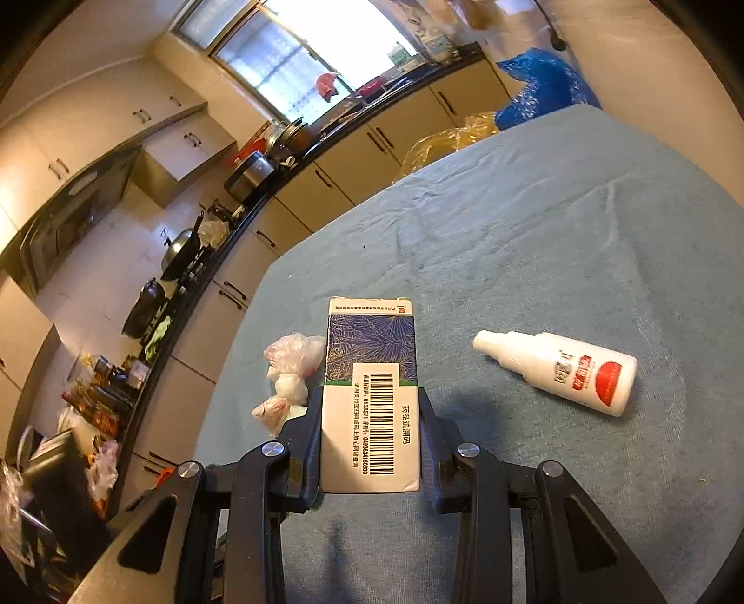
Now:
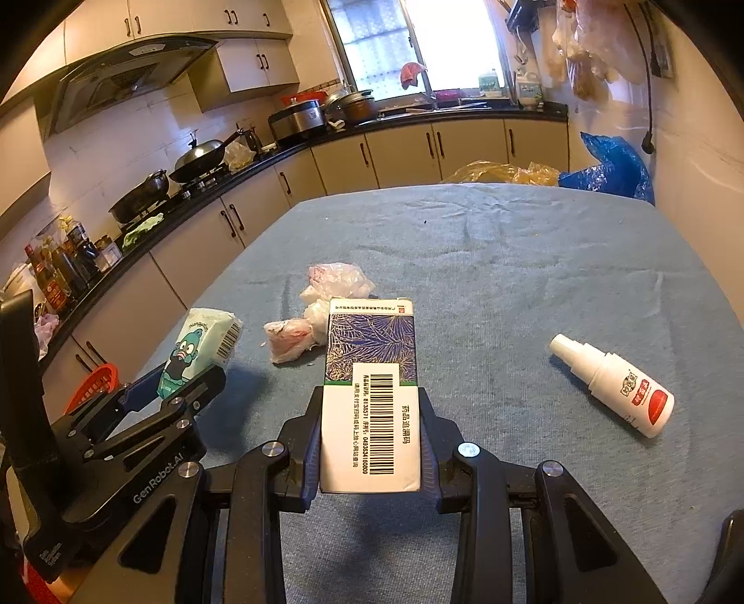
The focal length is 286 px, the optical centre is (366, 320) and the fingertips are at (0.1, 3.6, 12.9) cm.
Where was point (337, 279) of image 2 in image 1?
[287, 352]
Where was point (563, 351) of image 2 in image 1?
[487, 348]
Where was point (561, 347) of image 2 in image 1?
[483, 345]
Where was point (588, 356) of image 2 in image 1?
[512, 345]
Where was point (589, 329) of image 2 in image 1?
[530, 301]
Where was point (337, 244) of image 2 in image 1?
[300, 301]
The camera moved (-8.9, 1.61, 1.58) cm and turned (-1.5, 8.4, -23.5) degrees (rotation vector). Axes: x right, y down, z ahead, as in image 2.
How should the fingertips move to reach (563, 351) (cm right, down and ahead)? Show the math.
Match in image 1: (487, 348)
Lens distortion: too large to triangulate
Depth ≈ 15.0 cm
Right of the camera ≈ 12.6 cm
Down from the camera ≈ 2.0 cm
From the fingertips = (right, down, depth) - fingertips = (12.6, 2.0, 15.0) - (0.1, 3.6, 12.9) = (12.5, -1.6, 2.1) cm
Would closing now pinch that exact spot? no
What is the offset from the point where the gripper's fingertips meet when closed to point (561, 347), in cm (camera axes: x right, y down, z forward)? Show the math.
Match in image 1: (483, 345)
Lens distortion: too large to triangulate
Depth ≈ 15.2 cm
Right of the camera ≈ 12.5 cm
Down from the camera ≈ 1.7 cm
From the fingertips = (right, down, depth) - fingertips = (12.5, 1.7, 15.2) - (0.1, 3.6, 12.9) = (12.4, -1.9, 2.3) cm
Would closing now pinch that exact spot? no
